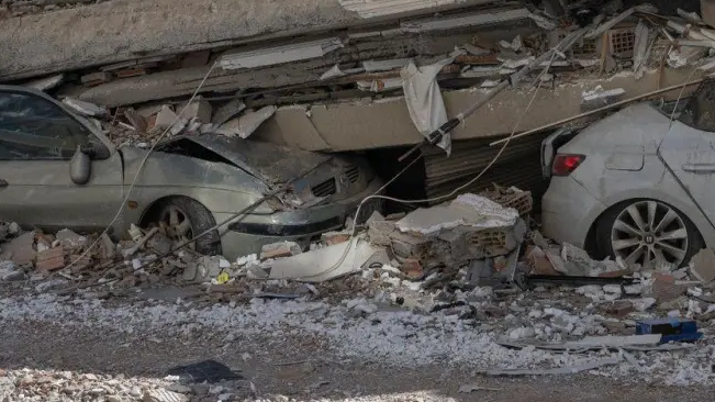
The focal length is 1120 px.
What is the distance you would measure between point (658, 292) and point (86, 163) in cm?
446

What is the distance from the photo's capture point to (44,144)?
898cm

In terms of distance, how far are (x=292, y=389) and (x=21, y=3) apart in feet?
23.6

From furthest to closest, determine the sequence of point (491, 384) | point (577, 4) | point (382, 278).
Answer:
point (577, 4), point (382, 278), point (491, 384)

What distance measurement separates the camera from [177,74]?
10.4 metres

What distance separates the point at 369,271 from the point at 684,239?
2.06m

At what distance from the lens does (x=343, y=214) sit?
8.48 metres

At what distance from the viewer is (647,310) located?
6.38m

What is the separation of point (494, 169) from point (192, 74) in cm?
303

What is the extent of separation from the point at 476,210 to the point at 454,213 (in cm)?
16

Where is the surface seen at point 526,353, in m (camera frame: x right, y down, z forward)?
(0.86, 0.77, 5.71)

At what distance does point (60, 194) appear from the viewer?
29.0 ft

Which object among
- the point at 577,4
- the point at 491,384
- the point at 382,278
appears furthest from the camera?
the point at 577,4

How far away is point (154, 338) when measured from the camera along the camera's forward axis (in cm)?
645

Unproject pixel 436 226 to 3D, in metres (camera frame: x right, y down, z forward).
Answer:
(0.54, 0.17, 7.62)

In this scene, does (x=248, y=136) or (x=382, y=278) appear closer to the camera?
(x=382, y=278)

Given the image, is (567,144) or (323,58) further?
(323,58)

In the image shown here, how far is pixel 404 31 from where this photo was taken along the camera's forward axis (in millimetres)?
9370

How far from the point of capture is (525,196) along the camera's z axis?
8.12 metres

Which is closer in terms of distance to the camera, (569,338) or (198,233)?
(569,338)

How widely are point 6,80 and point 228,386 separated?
6863 millimetres

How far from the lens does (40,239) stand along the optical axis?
8.87 meters

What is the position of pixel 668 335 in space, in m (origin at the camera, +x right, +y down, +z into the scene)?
(1.63, 0.71, 5.83)
